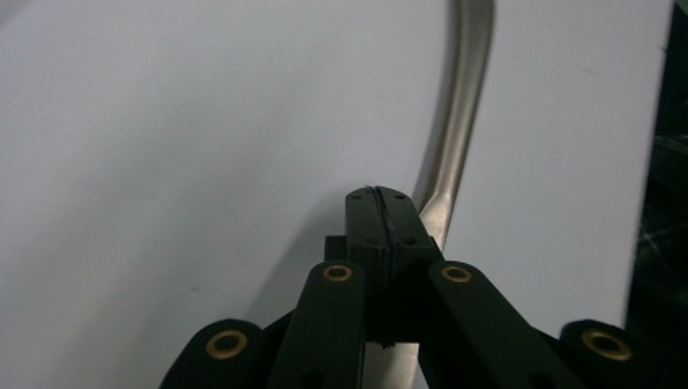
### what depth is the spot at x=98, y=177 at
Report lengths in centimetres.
Around 10.9 centimetres.

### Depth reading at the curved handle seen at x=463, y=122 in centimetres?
Around 13.1 centimetres.

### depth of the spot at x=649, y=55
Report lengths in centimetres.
Around 15.6 centimetres.

